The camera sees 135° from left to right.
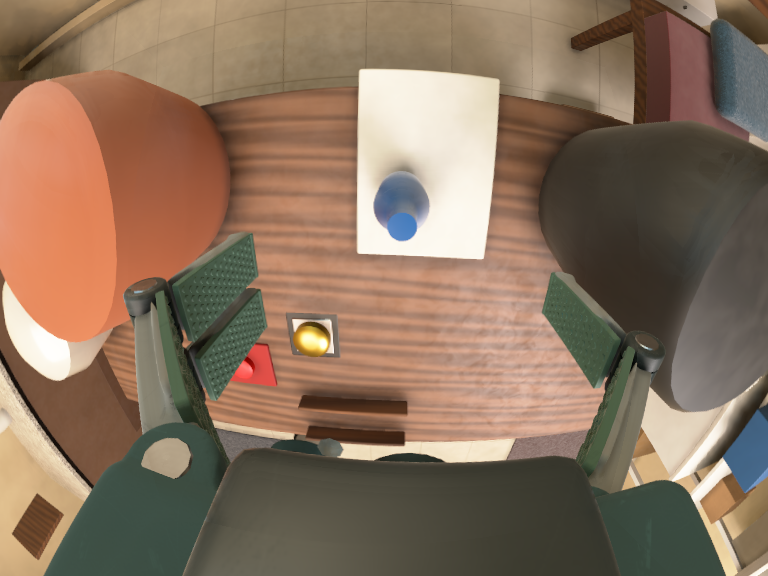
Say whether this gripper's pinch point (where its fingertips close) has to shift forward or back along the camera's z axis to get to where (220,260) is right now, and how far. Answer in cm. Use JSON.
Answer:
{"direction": "back", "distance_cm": 4.0}

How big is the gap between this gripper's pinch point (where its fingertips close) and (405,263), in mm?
346

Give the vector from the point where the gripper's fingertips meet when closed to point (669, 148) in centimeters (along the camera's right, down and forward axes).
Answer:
(23.5, -12.0, 1.1)

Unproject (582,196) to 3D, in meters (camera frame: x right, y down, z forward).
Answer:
(0.211, -0.097, 0.293)

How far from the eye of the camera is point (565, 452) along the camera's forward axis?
1878mm

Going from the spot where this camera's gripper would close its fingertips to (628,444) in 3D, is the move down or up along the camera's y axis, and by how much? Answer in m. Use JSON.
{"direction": "down", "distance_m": 0.045}

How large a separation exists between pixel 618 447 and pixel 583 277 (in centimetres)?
26.9

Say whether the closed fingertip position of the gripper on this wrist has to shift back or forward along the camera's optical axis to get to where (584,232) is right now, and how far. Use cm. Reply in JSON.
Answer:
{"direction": "forward", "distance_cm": 10.5}

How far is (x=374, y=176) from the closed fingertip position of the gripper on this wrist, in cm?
31.8

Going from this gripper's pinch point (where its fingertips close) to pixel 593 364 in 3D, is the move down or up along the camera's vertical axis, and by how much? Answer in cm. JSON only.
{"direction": "down", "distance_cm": 3.3}

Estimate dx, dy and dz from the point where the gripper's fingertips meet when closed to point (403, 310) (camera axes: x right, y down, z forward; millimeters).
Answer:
(23, 39, 380)

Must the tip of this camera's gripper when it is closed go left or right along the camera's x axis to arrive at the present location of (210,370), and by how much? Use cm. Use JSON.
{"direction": "left", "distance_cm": 8.8}

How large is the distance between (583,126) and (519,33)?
909 millimetres

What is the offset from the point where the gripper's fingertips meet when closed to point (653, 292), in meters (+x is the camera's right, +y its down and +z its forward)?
(0.193, 0.004, 0.012)

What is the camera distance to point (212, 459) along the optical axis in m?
0.044

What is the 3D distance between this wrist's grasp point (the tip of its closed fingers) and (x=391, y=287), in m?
0.362

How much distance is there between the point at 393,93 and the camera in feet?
1.300

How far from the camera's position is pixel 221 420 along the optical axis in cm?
72.4

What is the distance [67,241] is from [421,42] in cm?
122.7

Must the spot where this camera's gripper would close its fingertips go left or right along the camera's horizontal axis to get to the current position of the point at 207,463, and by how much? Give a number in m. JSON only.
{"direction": "left", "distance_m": 0.040}
